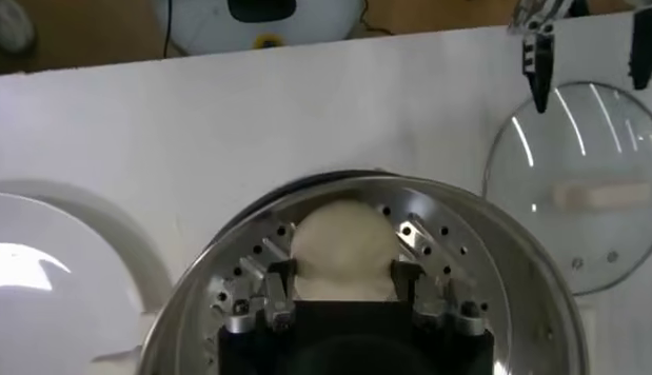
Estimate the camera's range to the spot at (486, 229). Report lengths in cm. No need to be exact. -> Depth: 27 cm.
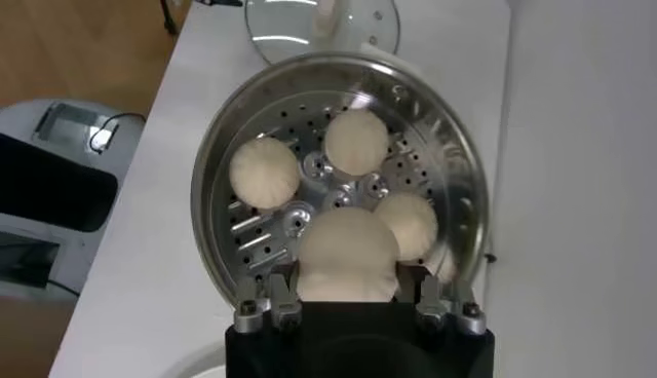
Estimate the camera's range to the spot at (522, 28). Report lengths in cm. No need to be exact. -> Depth: 67 cm.
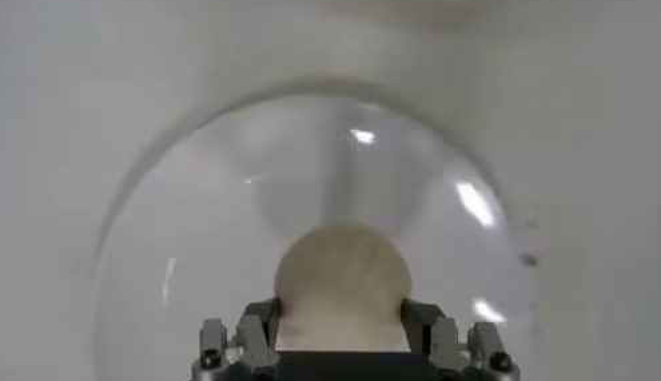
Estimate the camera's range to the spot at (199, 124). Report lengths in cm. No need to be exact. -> Depth: 33 cm.
